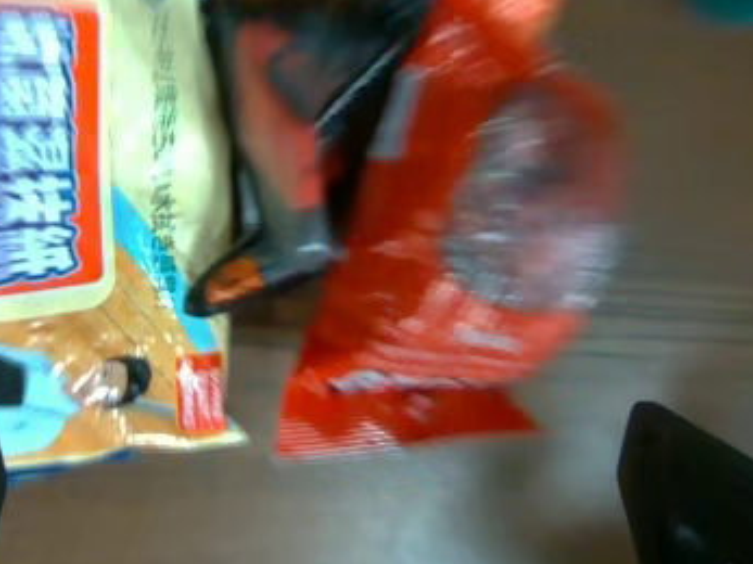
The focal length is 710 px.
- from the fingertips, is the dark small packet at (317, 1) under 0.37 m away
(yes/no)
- Yes.
